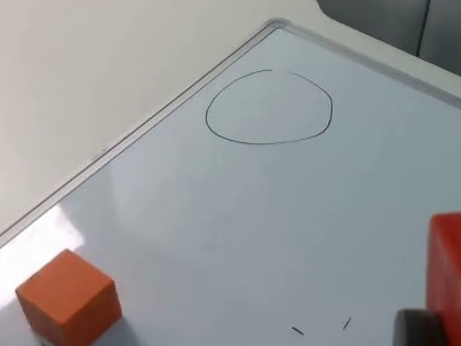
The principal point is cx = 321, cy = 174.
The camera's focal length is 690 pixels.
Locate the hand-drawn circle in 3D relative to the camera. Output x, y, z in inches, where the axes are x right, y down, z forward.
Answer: (-2.2, -2.8, 29.2)
